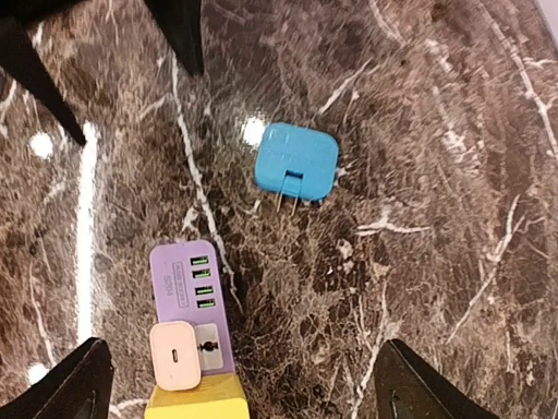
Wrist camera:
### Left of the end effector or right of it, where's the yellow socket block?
Left

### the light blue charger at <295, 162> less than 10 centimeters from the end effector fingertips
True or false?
False

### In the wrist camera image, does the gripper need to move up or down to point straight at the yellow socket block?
Down

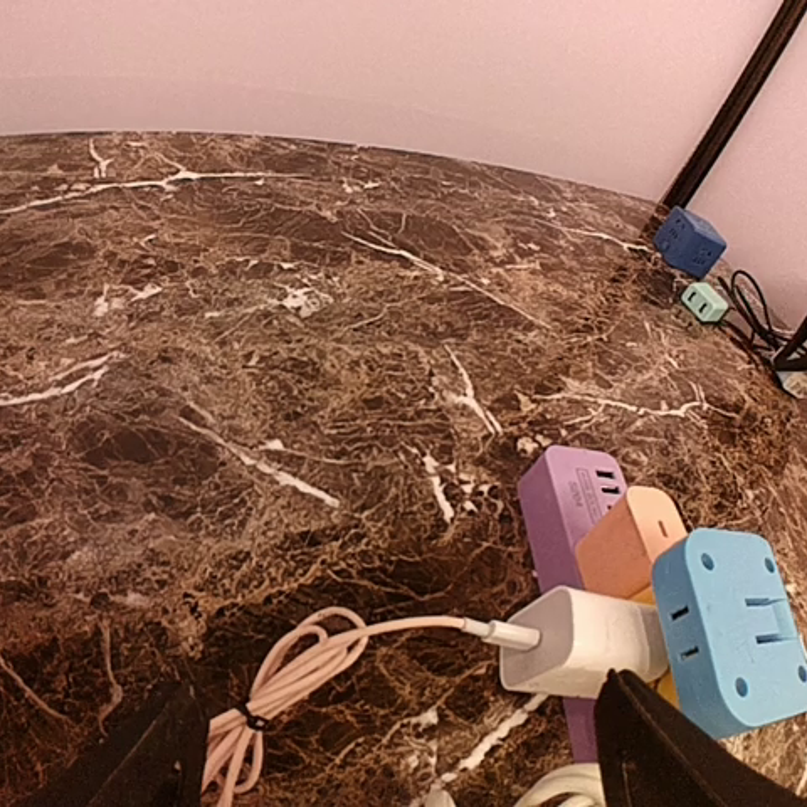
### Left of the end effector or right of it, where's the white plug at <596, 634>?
Right

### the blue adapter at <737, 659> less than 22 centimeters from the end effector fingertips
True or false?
True

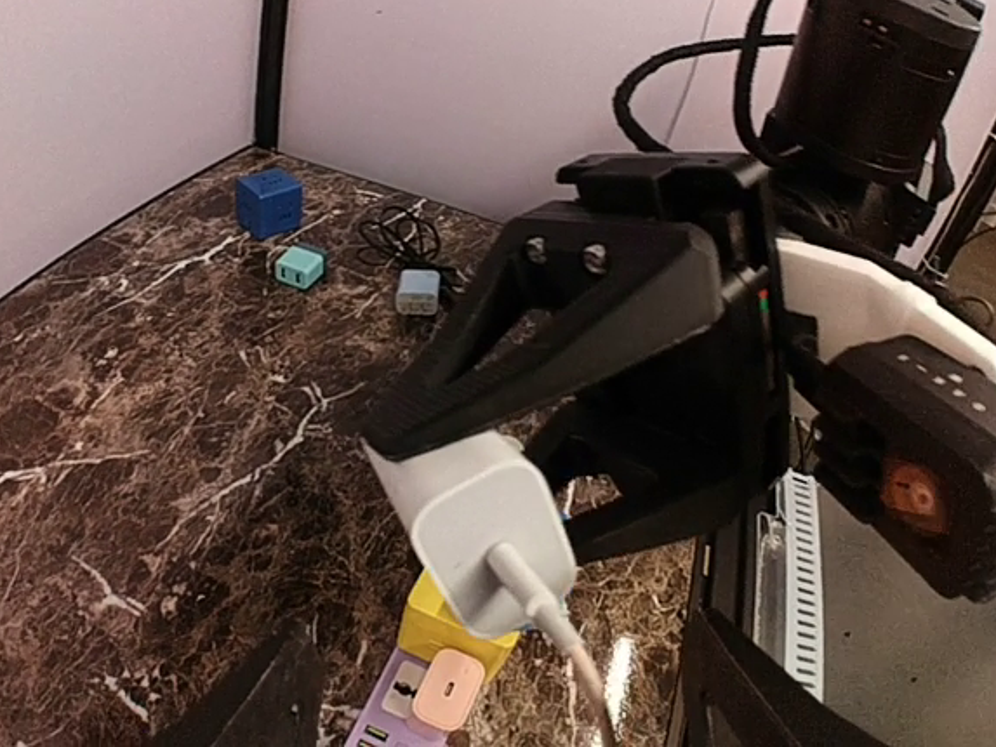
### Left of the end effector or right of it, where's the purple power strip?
Left

